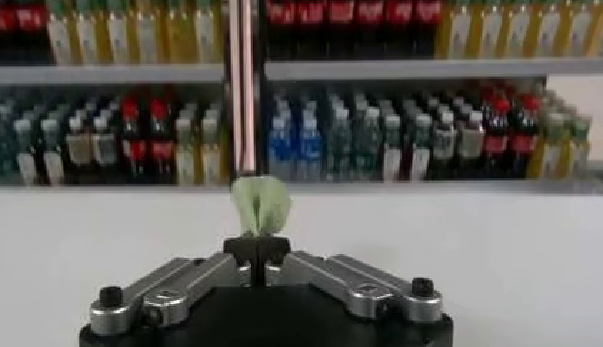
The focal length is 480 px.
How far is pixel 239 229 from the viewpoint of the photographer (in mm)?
367

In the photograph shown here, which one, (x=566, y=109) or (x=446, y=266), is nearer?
(x=446, y=266)

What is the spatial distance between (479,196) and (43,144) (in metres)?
1.209

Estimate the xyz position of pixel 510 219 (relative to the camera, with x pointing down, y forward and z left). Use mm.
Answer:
(37, 392, -167)

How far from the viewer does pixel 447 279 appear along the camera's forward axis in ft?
1.054

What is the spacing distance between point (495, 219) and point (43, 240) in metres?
0.353

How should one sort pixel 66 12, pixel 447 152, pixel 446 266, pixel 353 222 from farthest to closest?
pixel 447 152 → pixel 66 12 → pixel 353 222 → pixel 446 266

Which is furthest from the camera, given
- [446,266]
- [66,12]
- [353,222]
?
[66,12]

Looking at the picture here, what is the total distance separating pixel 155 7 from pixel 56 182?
0.538 metres

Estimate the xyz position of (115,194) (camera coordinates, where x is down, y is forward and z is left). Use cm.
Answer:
(1.9, 41.0, 16.6)

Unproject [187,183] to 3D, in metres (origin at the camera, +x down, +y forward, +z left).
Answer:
(0.027, 1.286, 0.314)

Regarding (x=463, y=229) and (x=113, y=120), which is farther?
(x=113, y=120)

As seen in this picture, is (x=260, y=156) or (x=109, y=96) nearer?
(x=260, y=156)

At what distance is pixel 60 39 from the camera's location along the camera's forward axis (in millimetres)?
1134

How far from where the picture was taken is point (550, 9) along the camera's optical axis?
46.28 inches

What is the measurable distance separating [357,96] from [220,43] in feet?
1.378

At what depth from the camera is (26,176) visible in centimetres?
122.8

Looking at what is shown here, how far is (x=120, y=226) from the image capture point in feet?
1.197

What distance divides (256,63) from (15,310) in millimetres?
910

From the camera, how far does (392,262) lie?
33.7 cm

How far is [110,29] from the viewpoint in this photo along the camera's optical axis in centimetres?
113.5

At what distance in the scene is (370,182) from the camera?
51.81 inches

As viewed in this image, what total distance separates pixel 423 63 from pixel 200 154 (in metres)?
0.621
